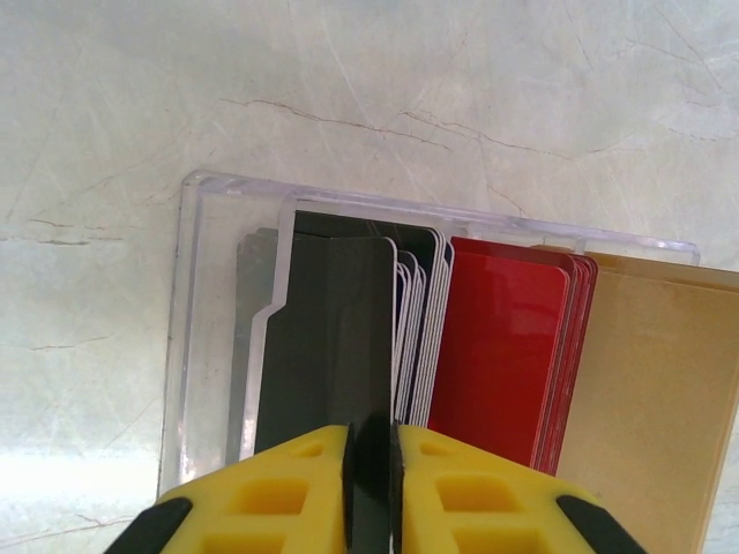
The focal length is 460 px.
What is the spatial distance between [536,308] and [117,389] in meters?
0.110

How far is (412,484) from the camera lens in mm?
66

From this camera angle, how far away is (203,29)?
11.7 cm

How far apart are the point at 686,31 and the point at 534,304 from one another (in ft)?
0.552

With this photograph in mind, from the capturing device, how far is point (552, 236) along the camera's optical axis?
0.576ft

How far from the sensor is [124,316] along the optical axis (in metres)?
0.121

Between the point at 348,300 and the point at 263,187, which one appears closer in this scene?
the point at 348,300

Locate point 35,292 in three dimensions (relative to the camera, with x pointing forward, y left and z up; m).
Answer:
(0.112, 0.082, -0.003)

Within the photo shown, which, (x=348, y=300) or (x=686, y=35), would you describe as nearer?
(x=348, y=300)

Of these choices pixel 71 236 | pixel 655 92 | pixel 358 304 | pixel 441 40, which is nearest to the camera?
pixel 358 304

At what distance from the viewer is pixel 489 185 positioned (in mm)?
160

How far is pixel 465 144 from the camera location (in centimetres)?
15.3

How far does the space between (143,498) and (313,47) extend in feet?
0.456

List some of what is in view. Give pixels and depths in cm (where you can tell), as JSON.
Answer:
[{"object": "tan card", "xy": [652, 394]}, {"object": "red cards", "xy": [502, 347], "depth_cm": 10.4}, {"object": "black card", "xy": [329, 335]}]

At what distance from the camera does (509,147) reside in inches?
6.32

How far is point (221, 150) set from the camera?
12.3 cm

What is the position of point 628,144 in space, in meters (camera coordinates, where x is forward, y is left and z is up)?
(0.183, -0.108, 0.055)

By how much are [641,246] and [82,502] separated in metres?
0.226
